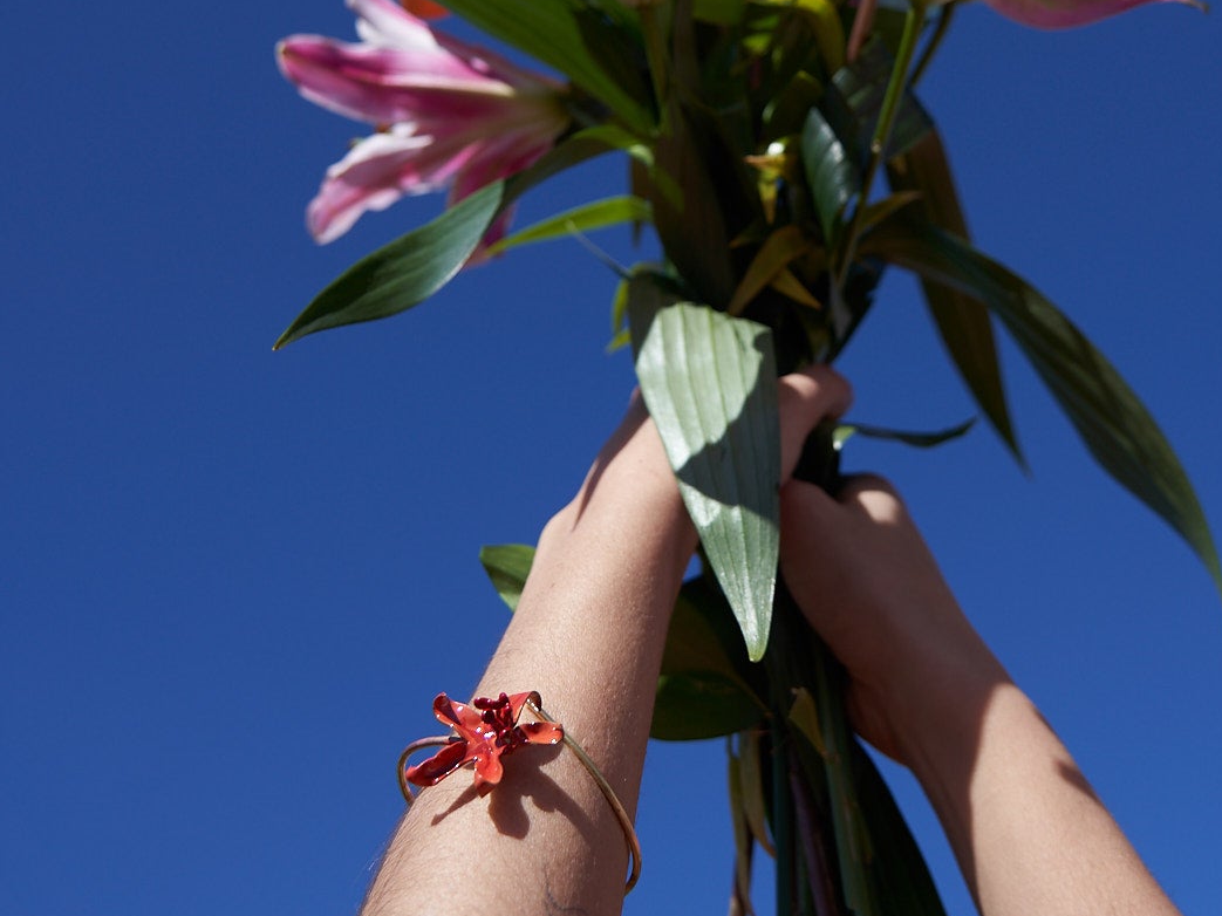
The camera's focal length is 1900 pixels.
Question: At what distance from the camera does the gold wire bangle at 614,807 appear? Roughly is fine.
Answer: 47 centimeters

